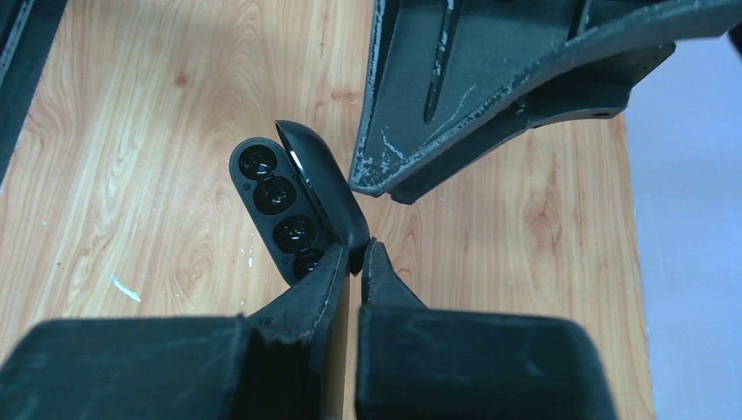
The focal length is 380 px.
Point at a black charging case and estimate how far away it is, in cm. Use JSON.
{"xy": [278, 206], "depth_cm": 14.4}
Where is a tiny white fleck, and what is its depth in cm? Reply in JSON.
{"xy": [125, 290], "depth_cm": 32.4}
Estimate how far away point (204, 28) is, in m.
0.399
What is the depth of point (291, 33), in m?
0.427
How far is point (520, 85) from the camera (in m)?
0.111
